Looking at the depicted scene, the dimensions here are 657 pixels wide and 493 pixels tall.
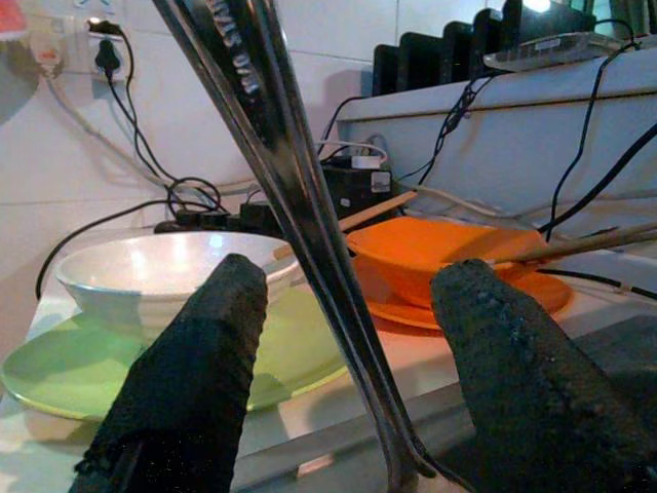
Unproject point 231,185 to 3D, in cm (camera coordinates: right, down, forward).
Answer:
(-18.1, -10.7, 77.2)

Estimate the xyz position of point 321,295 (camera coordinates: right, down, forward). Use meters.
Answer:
(-0.001, 0.009, 0.070)

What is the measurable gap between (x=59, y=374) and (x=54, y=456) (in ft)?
0.21

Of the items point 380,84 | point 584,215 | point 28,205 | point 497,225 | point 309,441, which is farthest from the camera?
point 380,84

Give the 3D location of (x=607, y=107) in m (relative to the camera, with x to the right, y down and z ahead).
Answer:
(0.275, -0.133, 0.404)

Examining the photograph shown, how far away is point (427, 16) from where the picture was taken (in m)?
0.90

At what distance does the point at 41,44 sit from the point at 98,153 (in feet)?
0.53

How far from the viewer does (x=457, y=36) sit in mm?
650

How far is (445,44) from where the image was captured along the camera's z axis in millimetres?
667

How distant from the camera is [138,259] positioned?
0.33 metres

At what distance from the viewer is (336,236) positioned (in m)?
0.07

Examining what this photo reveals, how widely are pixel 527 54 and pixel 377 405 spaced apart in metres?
0.47

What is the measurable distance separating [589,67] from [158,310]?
453mm

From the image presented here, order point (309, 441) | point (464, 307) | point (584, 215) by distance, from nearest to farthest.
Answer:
point (464, 307) < point (309, 441) < point (584, 215)

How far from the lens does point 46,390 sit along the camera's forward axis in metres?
0.23

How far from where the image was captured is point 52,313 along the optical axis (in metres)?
0.36

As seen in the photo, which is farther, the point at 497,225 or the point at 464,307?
the point at 497,225

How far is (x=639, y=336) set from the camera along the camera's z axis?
0.32m

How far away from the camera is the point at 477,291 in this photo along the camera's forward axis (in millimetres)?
86

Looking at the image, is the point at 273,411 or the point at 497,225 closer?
the point at 273,411

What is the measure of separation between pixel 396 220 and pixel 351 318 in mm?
400

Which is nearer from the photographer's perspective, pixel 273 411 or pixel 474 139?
pixel 273 411

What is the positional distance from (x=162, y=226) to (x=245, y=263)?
1.789ft
